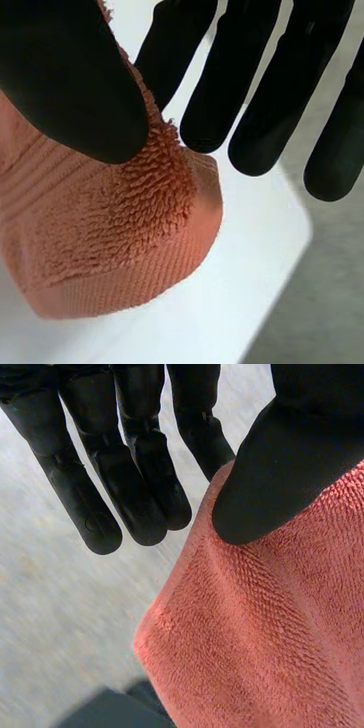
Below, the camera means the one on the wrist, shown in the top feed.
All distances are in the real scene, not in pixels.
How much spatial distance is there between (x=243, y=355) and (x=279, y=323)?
17.49 inches

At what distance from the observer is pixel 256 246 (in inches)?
23.89

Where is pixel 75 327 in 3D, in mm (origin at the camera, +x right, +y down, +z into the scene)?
(-89, 122, 359)

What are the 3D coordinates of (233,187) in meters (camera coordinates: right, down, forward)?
(0.076, 0.007, 0.623)

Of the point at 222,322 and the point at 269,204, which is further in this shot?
the point at 269,204

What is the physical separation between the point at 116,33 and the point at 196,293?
0.342m

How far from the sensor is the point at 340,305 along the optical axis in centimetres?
81.6

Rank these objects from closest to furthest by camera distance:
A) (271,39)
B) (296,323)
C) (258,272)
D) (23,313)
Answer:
(23,313), (258,272), (271,39), (296,323)

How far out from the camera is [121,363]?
0.377 m

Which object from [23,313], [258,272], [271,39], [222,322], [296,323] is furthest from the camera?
[296,323]

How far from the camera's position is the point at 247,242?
59.4 cm

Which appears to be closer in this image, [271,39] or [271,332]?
[271,39]

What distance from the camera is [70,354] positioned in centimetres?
34.7

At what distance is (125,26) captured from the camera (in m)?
0.578

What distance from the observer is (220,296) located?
50.5 centimetres

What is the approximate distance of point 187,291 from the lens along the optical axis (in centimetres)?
46.9

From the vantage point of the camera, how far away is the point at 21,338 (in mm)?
325

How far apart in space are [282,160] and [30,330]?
1.817 ft

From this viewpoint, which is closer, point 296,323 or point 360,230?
point 360,230

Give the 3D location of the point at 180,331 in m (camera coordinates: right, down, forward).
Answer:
(-0.001, 0.154, 0.440)

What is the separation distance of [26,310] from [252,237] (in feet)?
1.159

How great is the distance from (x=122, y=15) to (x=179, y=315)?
0.399m

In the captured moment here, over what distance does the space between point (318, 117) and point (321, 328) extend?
438 mm
